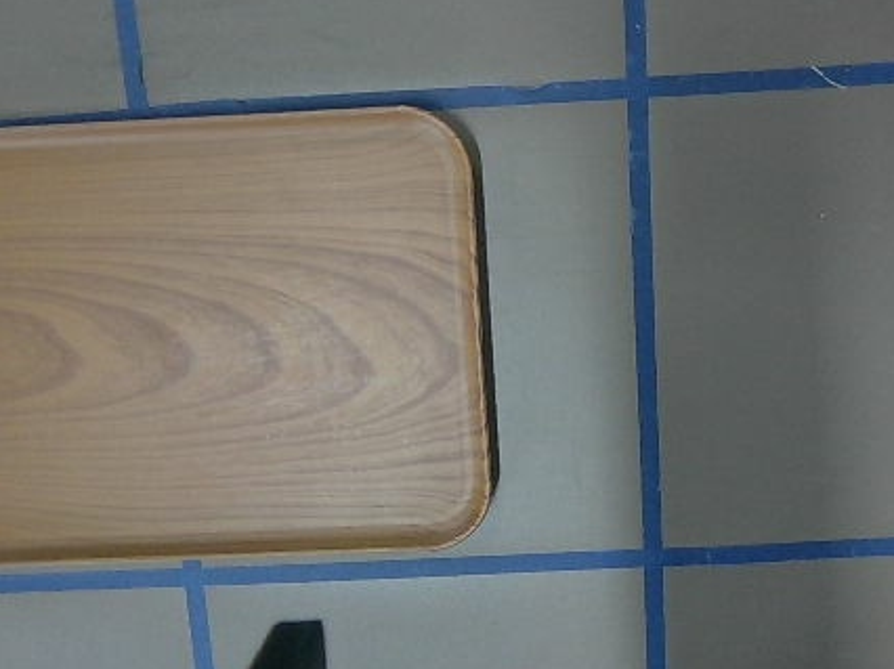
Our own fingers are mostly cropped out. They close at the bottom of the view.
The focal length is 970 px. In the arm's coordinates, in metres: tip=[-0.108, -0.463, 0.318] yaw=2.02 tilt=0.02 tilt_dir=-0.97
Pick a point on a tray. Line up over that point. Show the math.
Tray: at (168, 332)
Going straight down, the gripper lands at: (581, 331)
Offset right in the image ≈ -0.208 m
Offset up in the image ≈ 0.003 m
Image right, in the arm's axes = (cos(yaw), sin(yaw)) = (cos(2.02), sin(2.02)) = (-0.434, 0.901)
Image up, in the arm's axes = (-sin(yaw), cos(yaw)) = (-0.901, -0.434)
Move = offset right · image right + offset up · image up = -0.208 · (-0.434, 0.901) + 0.003 · (-0.901, -0.434) = (0.088, -0.189) m
Target = tip + move = (-0.108, -0.463) + (0.088, -0.189) = (-0.020, -0.652) m
Length of the move = √(0.088² + (-0.189)²) = 0.208 m
Lined up before moving (within 0.02 m)? 0.208 ≥ 0.02, so no
